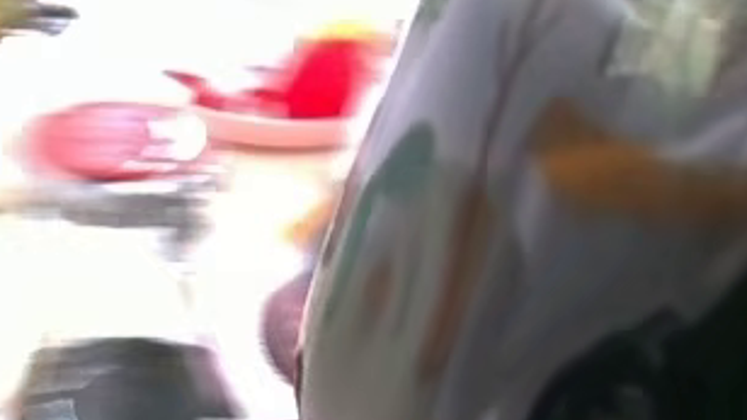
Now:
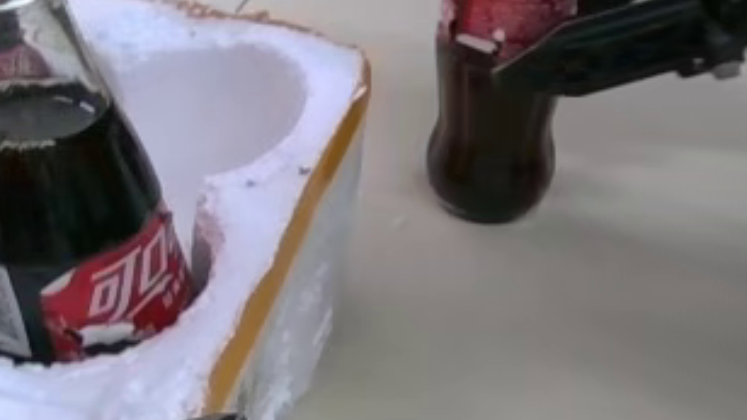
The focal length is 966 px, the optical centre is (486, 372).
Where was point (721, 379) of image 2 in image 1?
out of view
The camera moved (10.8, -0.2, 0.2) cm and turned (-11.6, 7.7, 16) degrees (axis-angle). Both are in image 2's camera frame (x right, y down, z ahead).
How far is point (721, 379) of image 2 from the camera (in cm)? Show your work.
Same point in image 1: out of view, so can't triangulate
Depth by eye: about 36.6 cm
